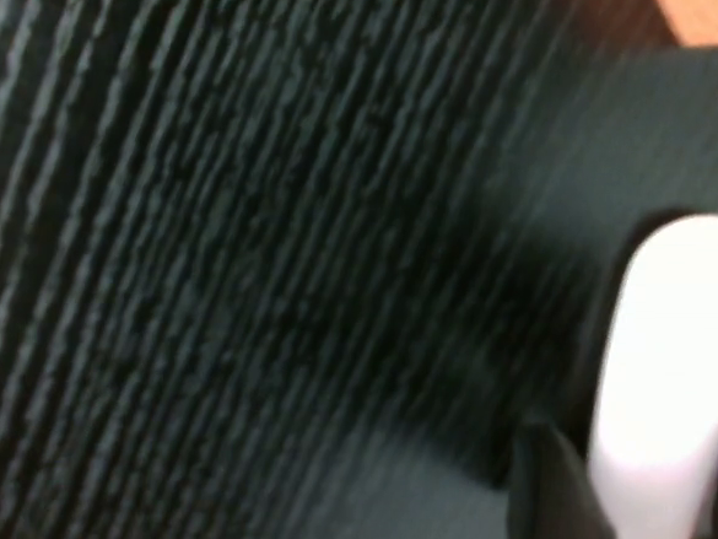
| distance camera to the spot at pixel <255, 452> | 4.9 inches |
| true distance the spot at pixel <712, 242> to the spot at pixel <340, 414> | 2.5 inches |
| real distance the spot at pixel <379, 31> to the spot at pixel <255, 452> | 2.8 inches |
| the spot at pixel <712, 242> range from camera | 4.5 inches |
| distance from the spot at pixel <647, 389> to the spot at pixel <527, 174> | 1.6 inches |
